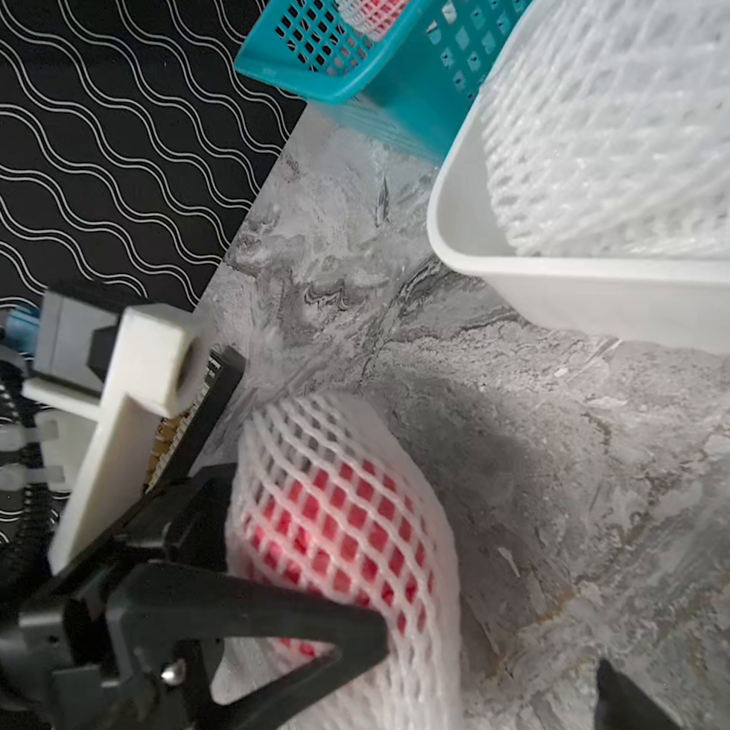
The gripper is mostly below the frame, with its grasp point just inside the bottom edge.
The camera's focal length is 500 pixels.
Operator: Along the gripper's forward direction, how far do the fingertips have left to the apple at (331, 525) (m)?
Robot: 0.065 m
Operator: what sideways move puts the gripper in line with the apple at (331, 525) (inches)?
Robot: left: 0.7 in
